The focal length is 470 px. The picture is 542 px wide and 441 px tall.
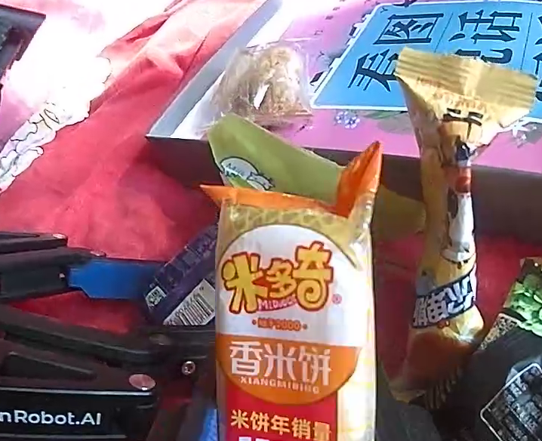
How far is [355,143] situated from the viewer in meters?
0.21

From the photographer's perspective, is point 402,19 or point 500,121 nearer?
point 500,121

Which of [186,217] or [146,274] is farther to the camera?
[186,217]

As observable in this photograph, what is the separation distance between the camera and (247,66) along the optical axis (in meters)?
0.24

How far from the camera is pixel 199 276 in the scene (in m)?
0.18

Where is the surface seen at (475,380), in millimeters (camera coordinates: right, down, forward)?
(54, 42, 108)

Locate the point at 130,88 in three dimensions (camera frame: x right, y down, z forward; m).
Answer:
(-0.119, -0.112, 0.371)

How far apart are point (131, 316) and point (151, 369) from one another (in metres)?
0.08

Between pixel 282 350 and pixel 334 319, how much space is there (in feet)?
0.04

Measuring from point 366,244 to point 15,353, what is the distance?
0.09 meters

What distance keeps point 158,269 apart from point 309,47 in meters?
0.18

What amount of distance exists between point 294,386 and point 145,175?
0.21 metres

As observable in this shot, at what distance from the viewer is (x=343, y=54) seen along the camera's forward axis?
0.882ft

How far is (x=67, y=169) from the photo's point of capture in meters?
0.33

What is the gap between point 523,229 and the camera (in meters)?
0.14

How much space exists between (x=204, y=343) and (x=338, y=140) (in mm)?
118

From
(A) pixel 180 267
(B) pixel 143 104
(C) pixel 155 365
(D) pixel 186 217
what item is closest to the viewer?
(C) pixel 155 365

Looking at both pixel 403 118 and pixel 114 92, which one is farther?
pixel 114 92

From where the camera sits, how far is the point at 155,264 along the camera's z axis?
0.21 m

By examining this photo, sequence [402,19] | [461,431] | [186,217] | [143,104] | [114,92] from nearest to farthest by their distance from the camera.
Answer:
1. [461,431]
2. [186,217]
3. [402,19]
4. [143,104]
5. [114,92]

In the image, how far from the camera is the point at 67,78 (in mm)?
424

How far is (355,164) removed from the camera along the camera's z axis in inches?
3.97

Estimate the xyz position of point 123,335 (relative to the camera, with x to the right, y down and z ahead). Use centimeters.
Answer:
(-4.5, 3.4, 13.3)
